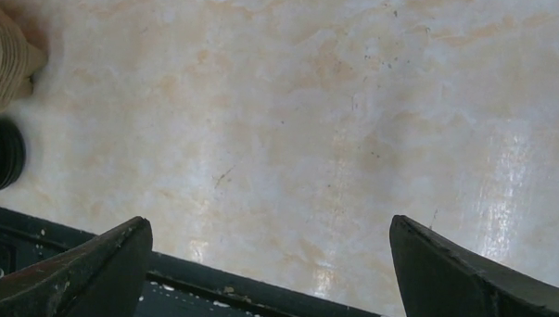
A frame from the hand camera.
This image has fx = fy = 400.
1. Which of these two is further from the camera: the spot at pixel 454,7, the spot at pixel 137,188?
spot at pixel 137,188
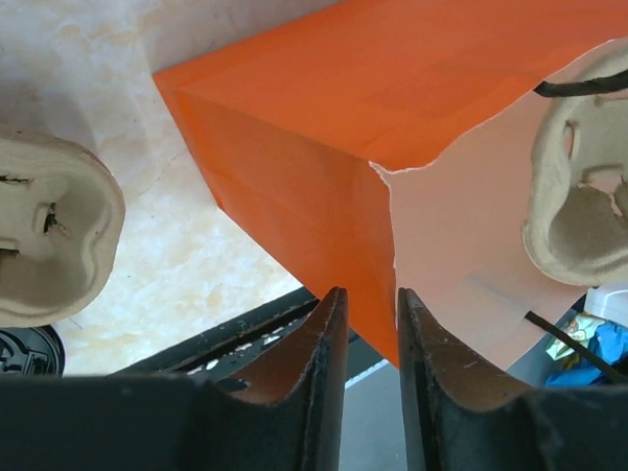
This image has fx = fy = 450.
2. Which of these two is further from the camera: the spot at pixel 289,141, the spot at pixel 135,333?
spot at pixel 135,333
